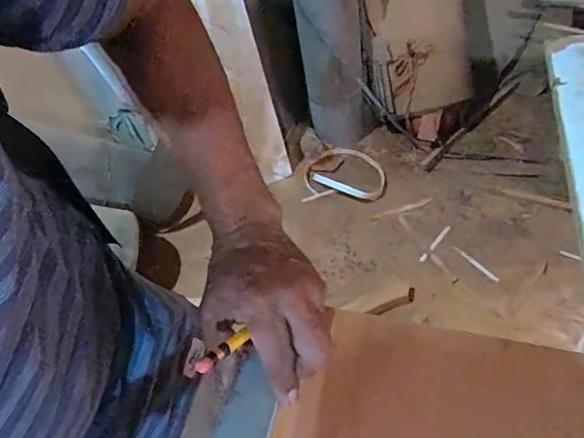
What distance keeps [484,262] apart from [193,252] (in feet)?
2.798

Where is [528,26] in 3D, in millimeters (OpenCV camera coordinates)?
(781, -637, 1597)

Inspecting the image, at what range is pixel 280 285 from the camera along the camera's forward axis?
1.096 feet

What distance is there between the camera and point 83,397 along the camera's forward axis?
1.183 feet

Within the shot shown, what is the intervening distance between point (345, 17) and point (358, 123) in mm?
351

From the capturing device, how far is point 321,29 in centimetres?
156.3

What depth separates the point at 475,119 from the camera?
5.159 ft

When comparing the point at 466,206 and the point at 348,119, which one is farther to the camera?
the point at 348,119

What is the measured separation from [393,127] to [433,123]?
130mm

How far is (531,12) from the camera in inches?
60.88

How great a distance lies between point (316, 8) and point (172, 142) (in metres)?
1.327

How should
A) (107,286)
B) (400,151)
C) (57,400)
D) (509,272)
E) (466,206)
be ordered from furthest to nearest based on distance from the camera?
1. (400,151)
2. (466,206)
3. (509,272)
4. (107,286)
5. (57,400)

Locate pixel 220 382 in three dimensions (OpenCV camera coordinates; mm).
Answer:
(-54, 123, 359)

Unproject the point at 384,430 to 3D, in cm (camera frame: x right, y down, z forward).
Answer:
(6.5, 14.9, 34.1)

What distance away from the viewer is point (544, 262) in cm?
133.5

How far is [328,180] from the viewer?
1.619m

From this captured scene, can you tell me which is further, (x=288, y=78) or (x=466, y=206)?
(x=288, y=78)

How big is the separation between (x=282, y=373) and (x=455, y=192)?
134.1cm

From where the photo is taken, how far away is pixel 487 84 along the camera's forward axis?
1597mm

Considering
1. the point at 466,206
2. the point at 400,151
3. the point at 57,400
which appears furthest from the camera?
the point at 400,151

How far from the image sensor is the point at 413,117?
1.626 m

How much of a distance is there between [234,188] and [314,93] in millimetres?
1380
